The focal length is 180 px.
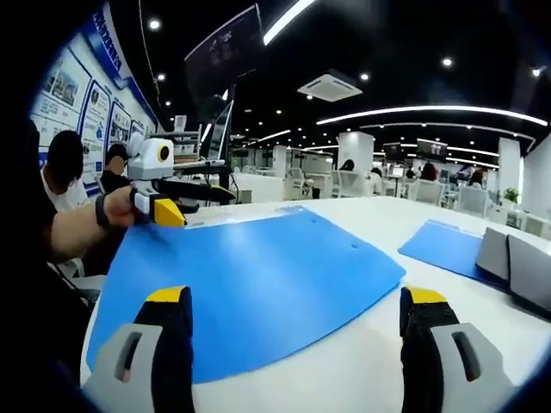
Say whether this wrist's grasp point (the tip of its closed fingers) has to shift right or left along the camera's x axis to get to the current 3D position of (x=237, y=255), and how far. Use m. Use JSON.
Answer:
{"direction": "left", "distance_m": 0.076}

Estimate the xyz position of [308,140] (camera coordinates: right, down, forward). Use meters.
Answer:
(0.420, -2.150, 5.476)

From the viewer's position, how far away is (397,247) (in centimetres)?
28.6

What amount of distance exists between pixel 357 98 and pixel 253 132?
130.37 inches

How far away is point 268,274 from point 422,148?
335.1 cm

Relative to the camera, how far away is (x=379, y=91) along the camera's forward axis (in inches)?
116.01

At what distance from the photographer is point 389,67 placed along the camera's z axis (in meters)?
2.04

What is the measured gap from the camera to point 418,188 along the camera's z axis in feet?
7.14

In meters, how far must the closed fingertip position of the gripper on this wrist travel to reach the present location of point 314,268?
0.06

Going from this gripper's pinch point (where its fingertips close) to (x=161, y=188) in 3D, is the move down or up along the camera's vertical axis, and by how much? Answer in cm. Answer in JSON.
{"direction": "up", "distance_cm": 8.8}

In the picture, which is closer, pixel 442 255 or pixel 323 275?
pixel 323 275

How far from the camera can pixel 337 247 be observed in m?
0.23

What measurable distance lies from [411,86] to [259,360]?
404.2 cm

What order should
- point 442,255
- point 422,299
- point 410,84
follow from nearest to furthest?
point 422,299 → point 442,255 → point 410,84

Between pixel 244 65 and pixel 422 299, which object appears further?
pixel 244 65

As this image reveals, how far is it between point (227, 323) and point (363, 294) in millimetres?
126

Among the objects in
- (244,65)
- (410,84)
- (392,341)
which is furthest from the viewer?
(410,84)

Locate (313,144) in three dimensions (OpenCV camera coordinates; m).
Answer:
(0.584, -2.017, 5.510)

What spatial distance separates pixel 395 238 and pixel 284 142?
5570 millimetres

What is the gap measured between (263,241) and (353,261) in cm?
11.3

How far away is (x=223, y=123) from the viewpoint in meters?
0.65

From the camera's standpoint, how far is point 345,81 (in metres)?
2.58

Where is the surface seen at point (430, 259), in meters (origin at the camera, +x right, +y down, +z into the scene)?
(0.220, 0.082, 0.228)

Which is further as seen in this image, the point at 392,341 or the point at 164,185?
the point at 164,185

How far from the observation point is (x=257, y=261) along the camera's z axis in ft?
0.62

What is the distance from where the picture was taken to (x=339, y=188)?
2967mm

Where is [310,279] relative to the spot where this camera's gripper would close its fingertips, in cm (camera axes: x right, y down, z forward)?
(0.4, 1.5, 4.4)
